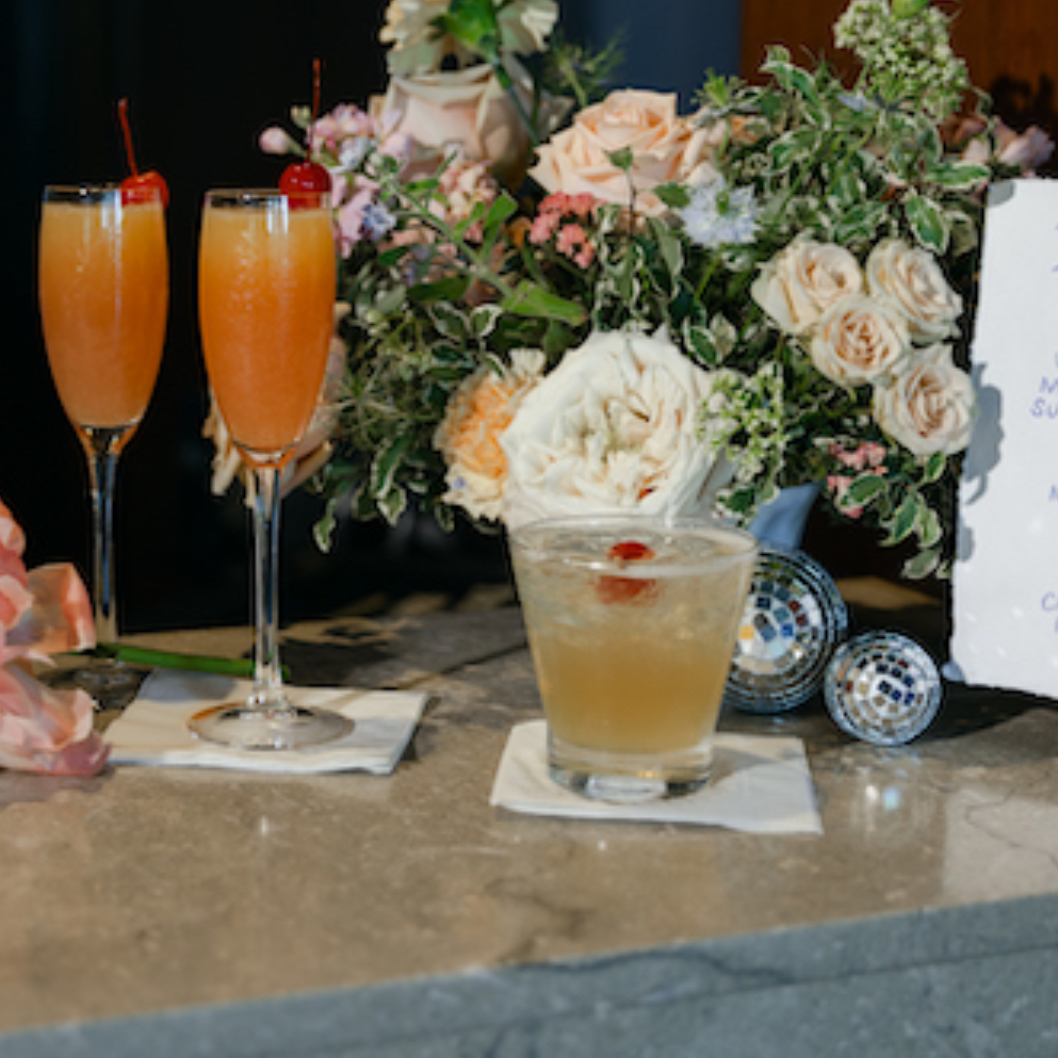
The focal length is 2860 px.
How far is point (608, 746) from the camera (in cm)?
105.6
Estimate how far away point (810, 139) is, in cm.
114.9
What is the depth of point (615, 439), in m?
1.139
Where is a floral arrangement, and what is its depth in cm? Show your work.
Location: (653, 266)
Edges: (346, 254), (973, 273)
Apparent size = √((973 - 346)² + (273 - 254)²) = 627 px
Real size ≈ 25.9 cm
Depth = focal length × real size / apparent size = 2860 × 25.9 / 627 = 118.1 cm
